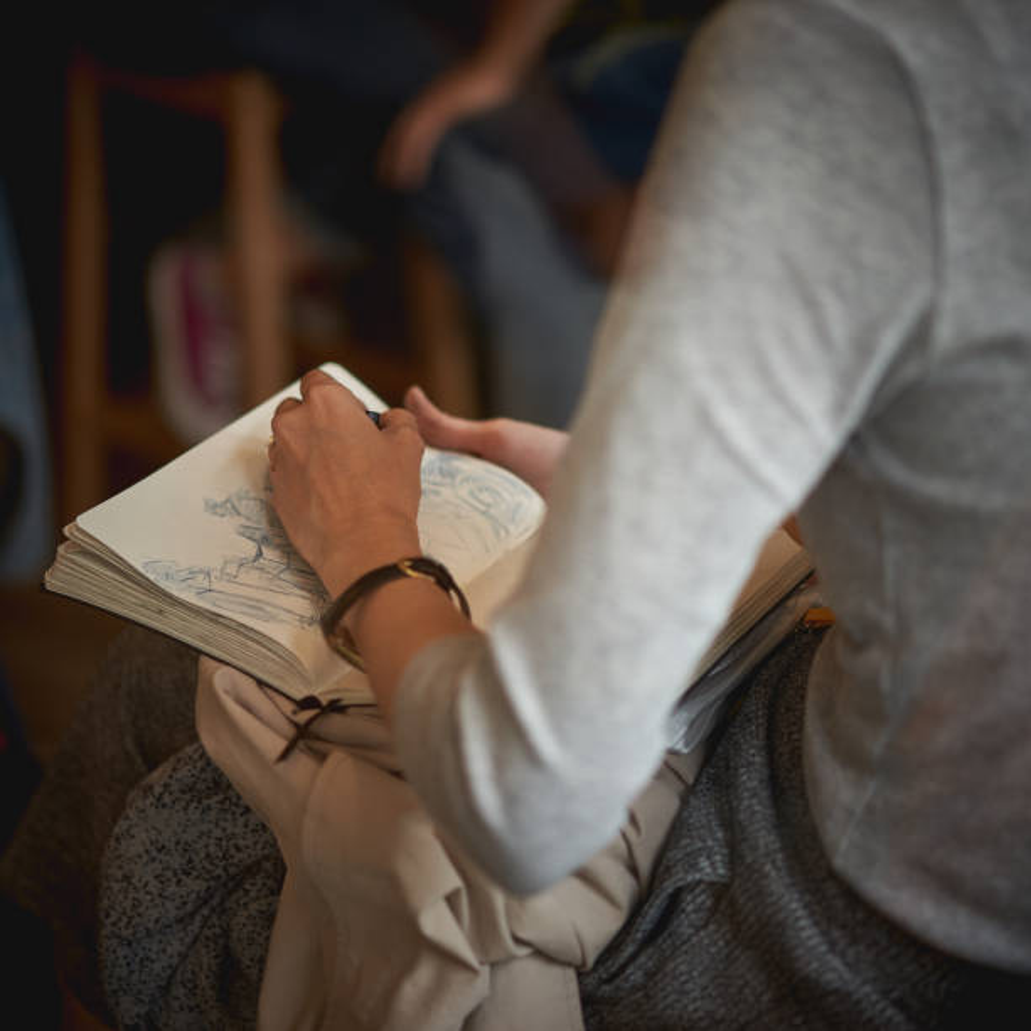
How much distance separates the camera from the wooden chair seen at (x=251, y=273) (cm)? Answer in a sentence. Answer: The depth is 131 centimeters.
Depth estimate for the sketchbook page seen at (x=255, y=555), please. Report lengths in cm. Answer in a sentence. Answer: It's roughly 78 centimeters from the lens.
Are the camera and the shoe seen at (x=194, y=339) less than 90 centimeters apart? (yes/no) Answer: no
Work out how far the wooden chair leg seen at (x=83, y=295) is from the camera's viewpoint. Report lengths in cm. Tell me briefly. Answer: Roughly 138 centimeters from the viewpoint.
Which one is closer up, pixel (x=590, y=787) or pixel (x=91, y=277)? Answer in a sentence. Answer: The nearer one is pixel (x=590, y=787).
